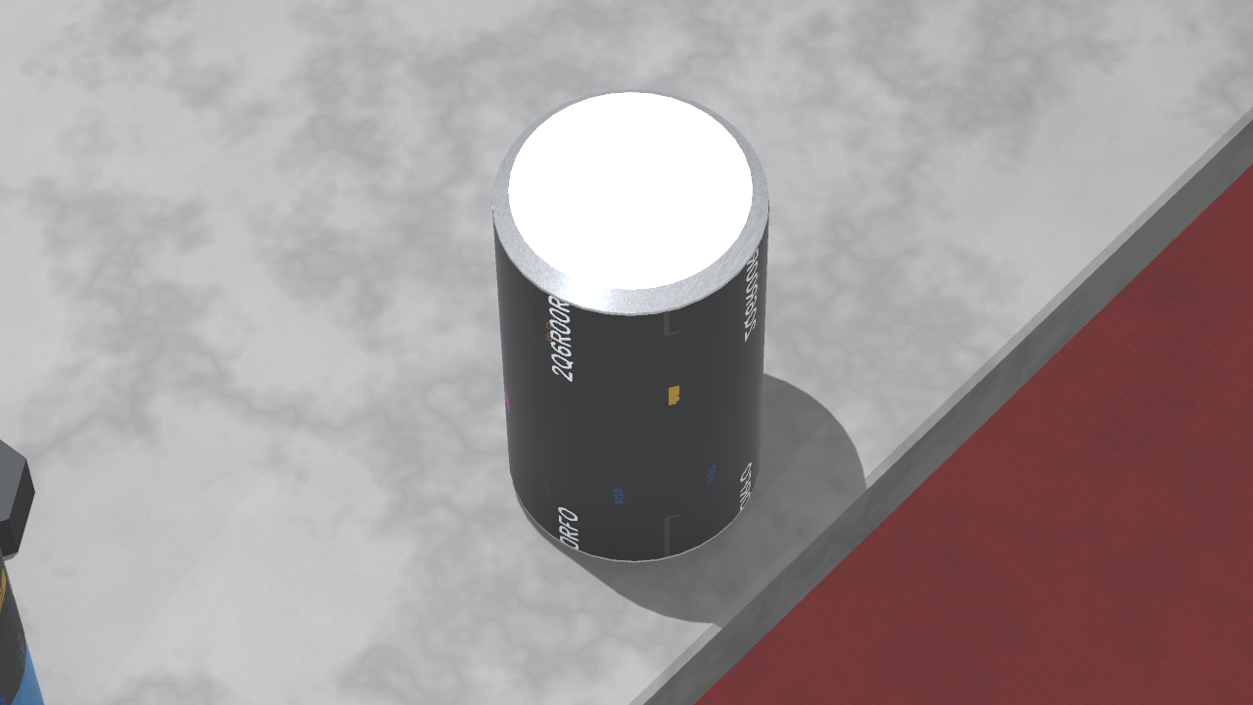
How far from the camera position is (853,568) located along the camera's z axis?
77.81 inches

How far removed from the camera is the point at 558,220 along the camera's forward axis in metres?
0.902

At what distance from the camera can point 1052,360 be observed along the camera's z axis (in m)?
2.047

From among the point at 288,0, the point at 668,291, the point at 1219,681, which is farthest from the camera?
the point at 1219,681

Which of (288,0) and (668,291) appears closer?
(668,291)

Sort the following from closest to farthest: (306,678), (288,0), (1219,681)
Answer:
(306,678) → (288,0) → (1219,681)

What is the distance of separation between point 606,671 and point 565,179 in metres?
0.139

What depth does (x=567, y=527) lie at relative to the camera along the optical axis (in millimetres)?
982

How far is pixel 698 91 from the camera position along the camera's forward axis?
1077 millimetres

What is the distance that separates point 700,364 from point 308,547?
13.5cm

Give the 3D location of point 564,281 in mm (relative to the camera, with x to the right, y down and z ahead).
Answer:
(-15, -17, 894)

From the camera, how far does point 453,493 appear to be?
39.52 inches

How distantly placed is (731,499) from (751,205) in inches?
4.22

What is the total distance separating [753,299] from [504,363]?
0.073m

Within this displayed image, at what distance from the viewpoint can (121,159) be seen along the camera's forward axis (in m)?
1.066

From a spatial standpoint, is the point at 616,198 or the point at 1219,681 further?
the point at 1219,681

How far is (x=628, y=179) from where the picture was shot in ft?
2.982

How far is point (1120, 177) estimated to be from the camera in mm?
1059

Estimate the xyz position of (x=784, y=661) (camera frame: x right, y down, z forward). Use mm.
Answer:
(80, 157, 1946)

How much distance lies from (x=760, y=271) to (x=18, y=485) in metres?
0.209

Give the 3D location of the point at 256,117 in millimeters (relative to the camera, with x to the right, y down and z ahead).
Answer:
(-104, -66, 1074)

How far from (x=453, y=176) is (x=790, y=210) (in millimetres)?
94
